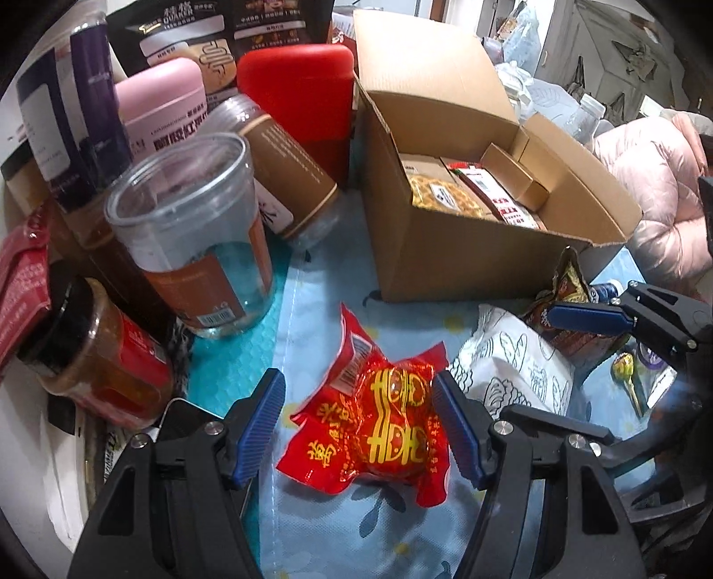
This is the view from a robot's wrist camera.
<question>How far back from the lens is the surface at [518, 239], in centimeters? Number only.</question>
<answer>13.9</answer>
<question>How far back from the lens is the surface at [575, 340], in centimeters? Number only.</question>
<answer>14.9</answer>
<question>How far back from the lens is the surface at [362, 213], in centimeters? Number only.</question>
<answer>24.9</answer>
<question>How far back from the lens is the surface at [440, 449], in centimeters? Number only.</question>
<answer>11.4</answer>
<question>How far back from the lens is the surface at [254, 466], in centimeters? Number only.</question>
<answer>7.4</answer>
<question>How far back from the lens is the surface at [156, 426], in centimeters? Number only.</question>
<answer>13.0</answer>
